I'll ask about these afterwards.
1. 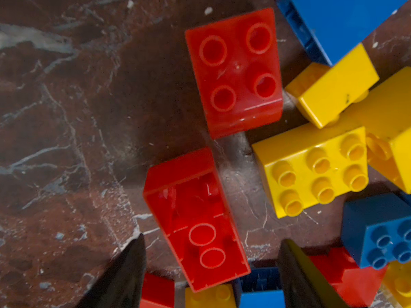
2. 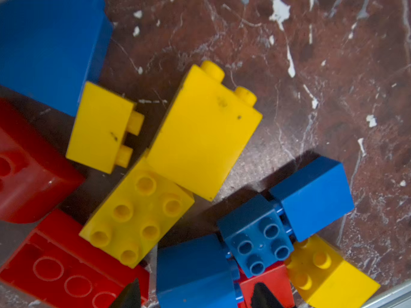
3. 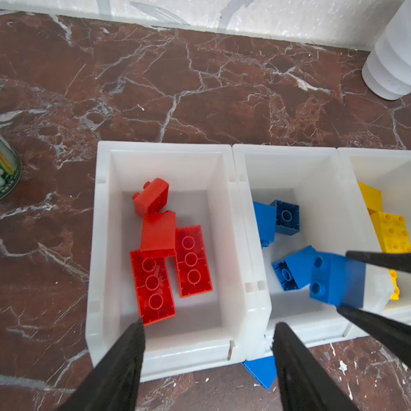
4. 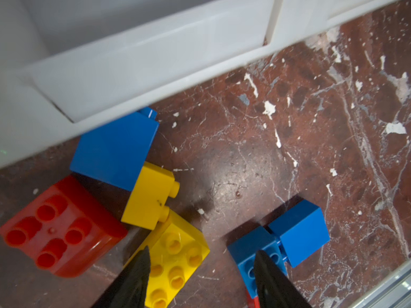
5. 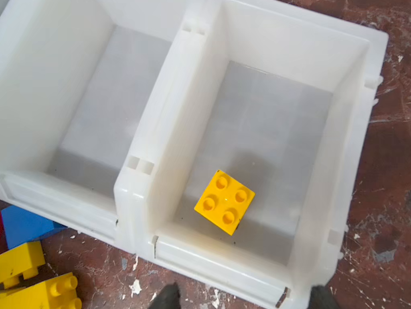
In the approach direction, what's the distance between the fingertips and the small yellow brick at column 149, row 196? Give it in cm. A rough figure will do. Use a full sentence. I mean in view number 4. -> In the gripper's forward direction, the gap from the tips to the small yellow brick at column 149, row 196 measures 2 cm.
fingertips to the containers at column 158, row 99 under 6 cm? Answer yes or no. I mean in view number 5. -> no
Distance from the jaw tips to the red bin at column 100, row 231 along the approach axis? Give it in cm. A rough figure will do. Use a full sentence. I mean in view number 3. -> Moving straight along its axis, the tool tip reaches the level of the red bin at column 100, row 231 after 9 cm.
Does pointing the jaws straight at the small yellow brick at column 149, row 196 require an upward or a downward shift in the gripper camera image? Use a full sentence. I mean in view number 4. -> To point right at the small yellow brick at column 149, row 196, the image-frame shift for the gripper is up.
